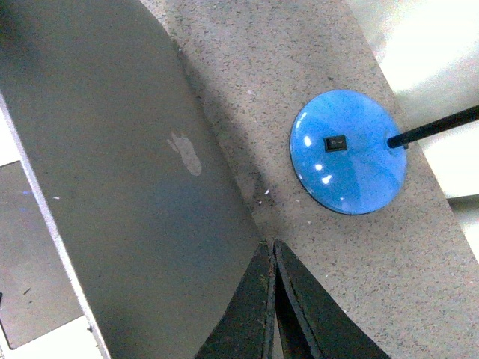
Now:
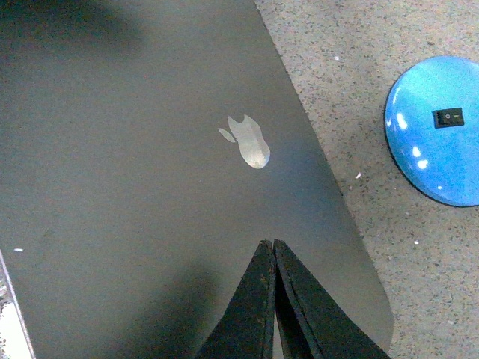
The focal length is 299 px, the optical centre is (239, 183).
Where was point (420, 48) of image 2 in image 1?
[322, 82]
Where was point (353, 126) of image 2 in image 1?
[263, 150]
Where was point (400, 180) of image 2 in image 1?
[302, 195]
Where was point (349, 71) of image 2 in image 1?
[260, 103]
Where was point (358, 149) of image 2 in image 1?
[267, 170]
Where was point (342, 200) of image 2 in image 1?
[248, 214]
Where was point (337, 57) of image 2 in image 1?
[249, 91]
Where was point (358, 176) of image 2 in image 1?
[266, 192]
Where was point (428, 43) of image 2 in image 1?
[328, 78]
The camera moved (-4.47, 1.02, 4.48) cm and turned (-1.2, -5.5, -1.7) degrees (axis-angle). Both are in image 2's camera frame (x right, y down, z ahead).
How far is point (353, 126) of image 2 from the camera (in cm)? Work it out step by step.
Match in image 1: (263, 150)
Lens distortion: small
With the camera's turn undone = (263, 150) rotated by (1.2, 5.5, 1.7) degrees = (293, 144)
Parallax in x = 293 - 353 = -60 px
Pixels from centre = 293 - 239 = 54 px
Depth = (focal length * move right - pixels from centre * move ahead) / parallax = (299 * (-4.47) - 54 * 4.48) / (-60) = (-1336.53 - 241.92) / (-60) = -1578.45 / (-60) = 26.3 cm
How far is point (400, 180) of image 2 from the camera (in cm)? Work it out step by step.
Match in image 1: (302, 195)
Lens distortion: small
With the camera's turn undone = (302, 195) rotated by (1.2, 5.5, 1.7) degrees = (332, 191)
Parallax in x = 332 - 400 = -68 px
Pixels from centre = 332 - 239 = 93 px
Depth = (focal length * move right - pixels from centre * move ahead) / parallax = (299 * (-4.47) - 93 * 4.48) / (-68) = (-1336.53 - 416.64) / (-68) = -1753.17 / (-68) = 25.8 cm
